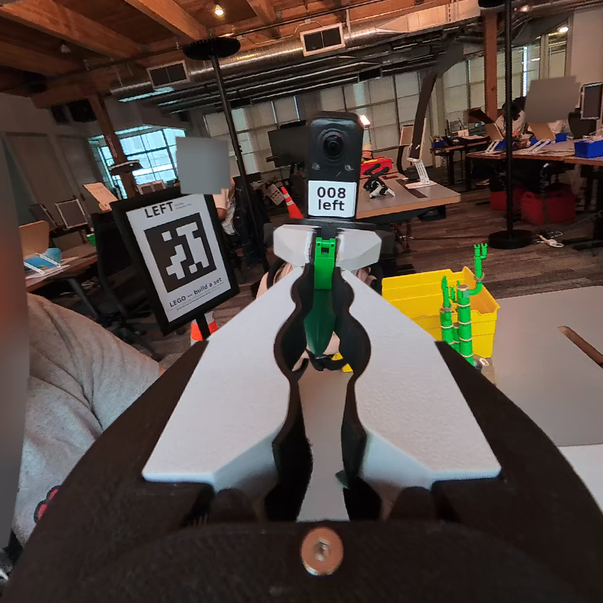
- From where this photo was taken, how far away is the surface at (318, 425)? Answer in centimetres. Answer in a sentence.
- From the viewpoint of this photo, the surface at (318, 425) is 55.5 centimetres away.
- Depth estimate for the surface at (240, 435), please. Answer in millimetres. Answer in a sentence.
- The surface at (240, 435) sits 72 millimetres from the camera.
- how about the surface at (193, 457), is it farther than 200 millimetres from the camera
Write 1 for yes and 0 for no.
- 0
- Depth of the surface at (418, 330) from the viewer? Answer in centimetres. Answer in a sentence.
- Seen from the camera, the surface at (418, 330) lies at a depth of 9.7 centimetres.
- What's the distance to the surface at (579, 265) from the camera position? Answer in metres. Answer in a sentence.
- From the viewpoint of this photo, the surface at (579, 265) is 2.478 metres away.
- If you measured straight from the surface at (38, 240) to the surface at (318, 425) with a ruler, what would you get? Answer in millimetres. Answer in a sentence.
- Measured in 3D, the distance from the surface at (38, 240) to the surface at (318, 425) is 2803 millimetres.
